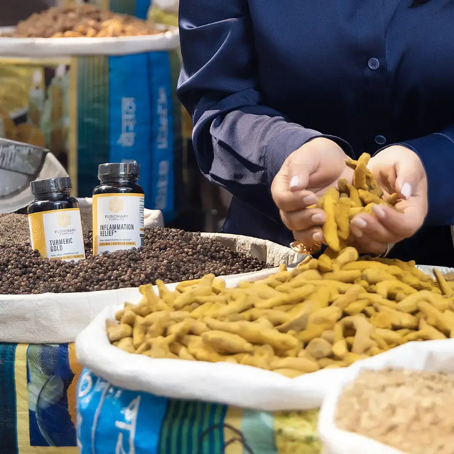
How far away does the supplement bottle at (117, 208) sit from the point where this was shot? No need to be exact. 122 cm
Can you tell if the yellow turmeric piece at (331, 219) is closer to the camera than the black bottle cap at (51, 185)? yes
Need depth of the spot at (317, 384) from the camera. No need to be exact. 79 cm
Between the spot at (195, 389) and the shirt cuff at (291, 145), what's closest to the camera? the spot at (195, 389)
distance from the shirt cuff at (291, 145) to the yellow turmeric piece at (331, 219)? No need to be exact. 15 cm
So is the spot at (7, 352) further from the camera than 53 cm, would you say? yes
How far is the spot at (323, 335) from where the picture was taken? No need to be exact. 85 cm
